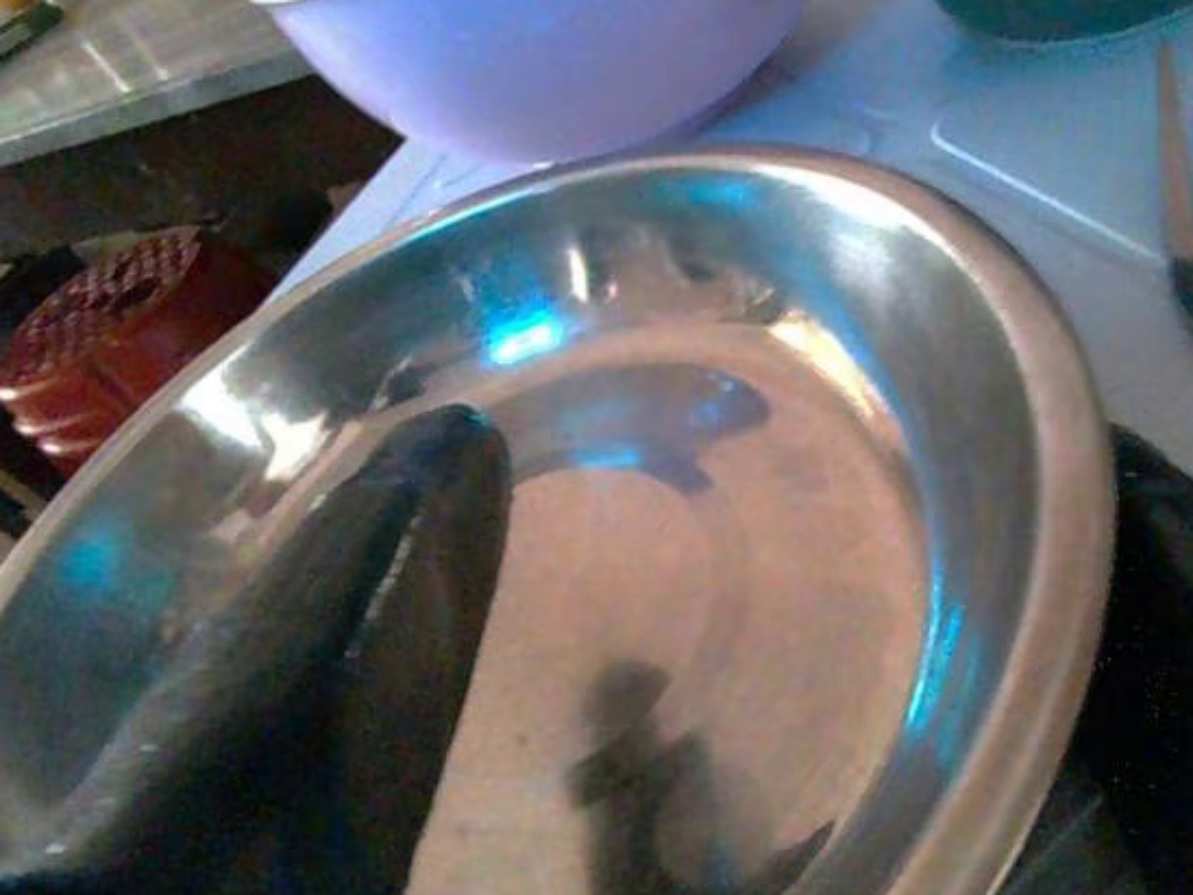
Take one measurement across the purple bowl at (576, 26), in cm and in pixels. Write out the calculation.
True size: about 10.5 cm
Opposite edges: (281, 26), (791, 26)
Apparent size = 791 - 281 = 510 px
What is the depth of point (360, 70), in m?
0.18
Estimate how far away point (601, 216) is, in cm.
15.3
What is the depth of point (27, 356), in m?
0.97
